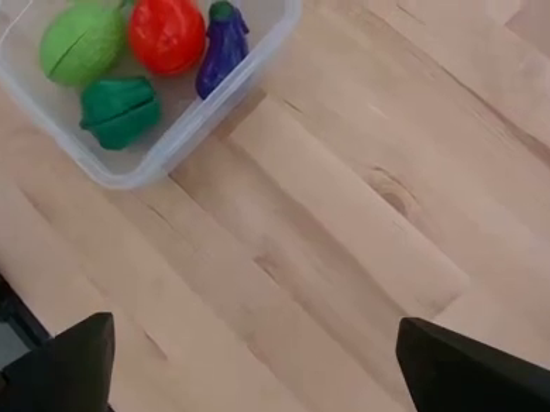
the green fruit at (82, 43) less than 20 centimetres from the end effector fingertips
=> nope
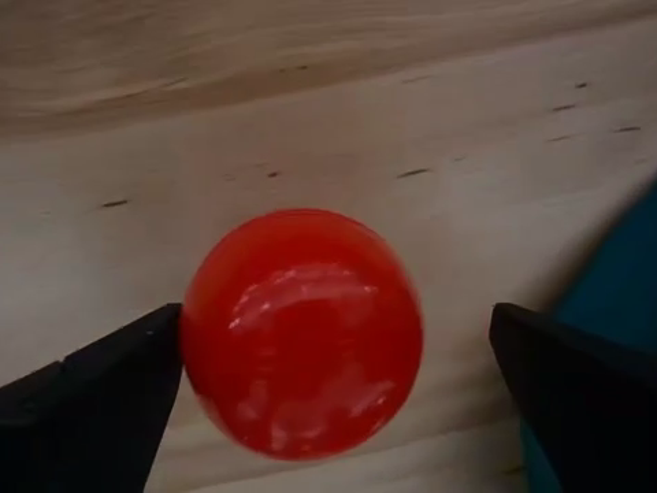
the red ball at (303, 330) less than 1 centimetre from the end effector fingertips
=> nope
